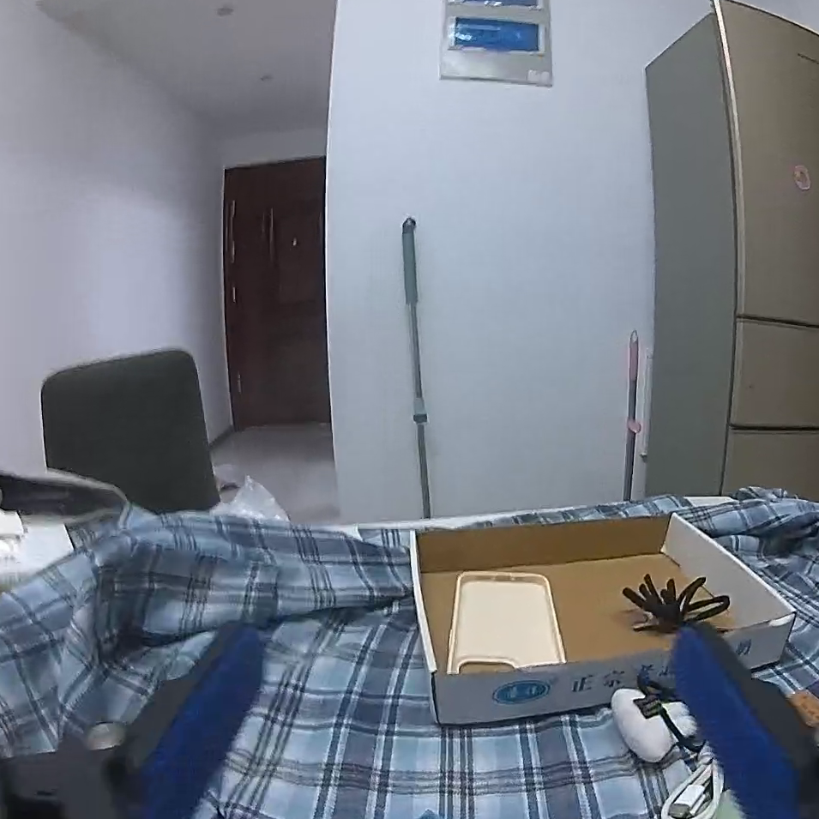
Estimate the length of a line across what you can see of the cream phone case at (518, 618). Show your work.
True span: about 7.5 cm
Opposite edges: (452, 623), (556, 616)
Span in pixels = sqrt((556 - 452)^2 + (623 - 616)^2) = 104 px
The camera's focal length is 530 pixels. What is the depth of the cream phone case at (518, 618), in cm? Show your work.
Distance from the camera = focal length * true span / span in pixels = 530 * 7.5 / 104 = 38.2 cm
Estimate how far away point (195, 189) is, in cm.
289.0
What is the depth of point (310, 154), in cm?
339.9
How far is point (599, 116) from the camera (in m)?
1.266
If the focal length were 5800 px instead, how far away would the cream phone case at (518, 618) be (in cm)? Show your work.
Distance from the camera = focal length * true span / span in pixels = 5800 * 7.5 / 104 = 418.3 cm
